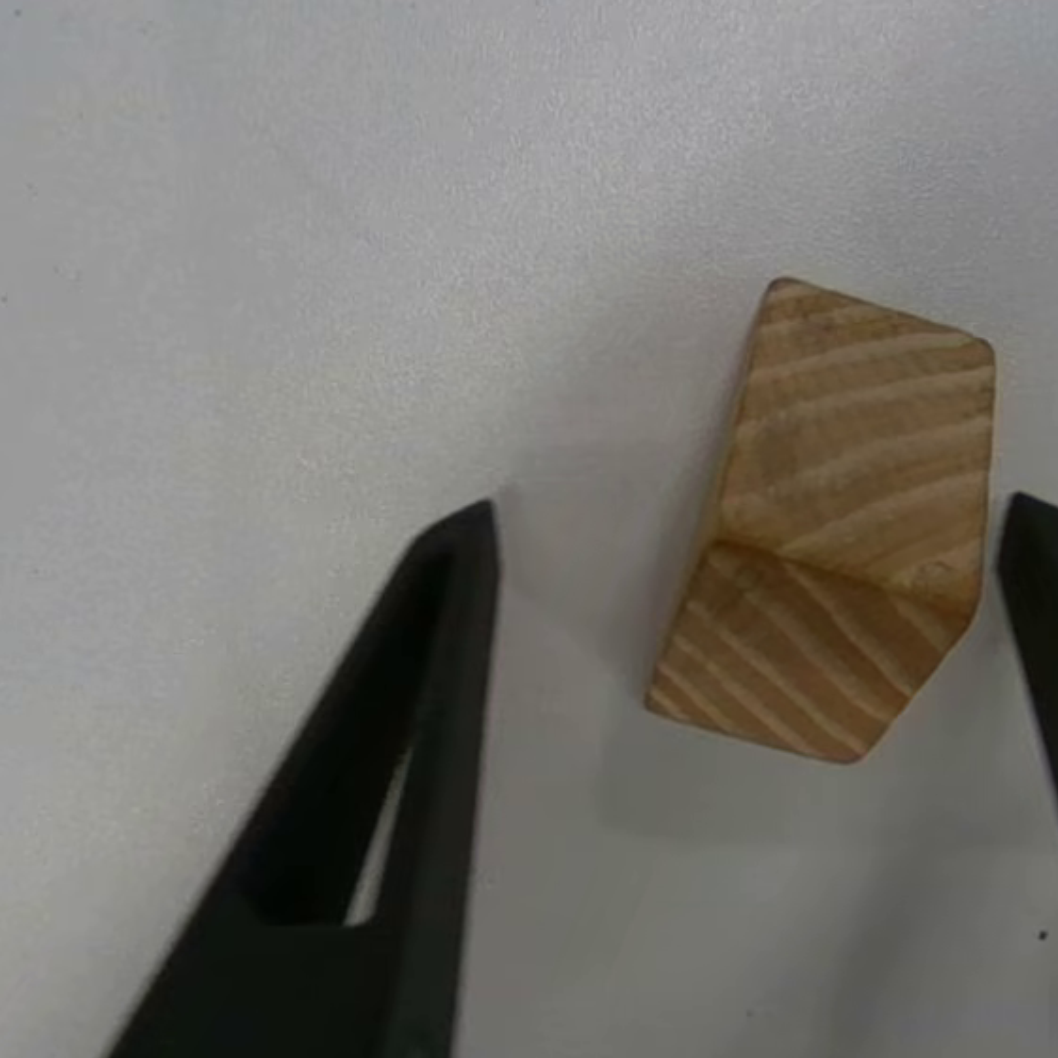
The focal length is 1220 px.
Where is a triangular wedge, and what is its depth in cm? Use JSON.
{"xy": [836, 523], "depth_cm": 10.7}
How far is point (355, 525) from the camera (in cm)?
12.9
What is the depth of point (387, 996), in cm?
7.9
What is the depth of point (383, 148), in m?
0.121
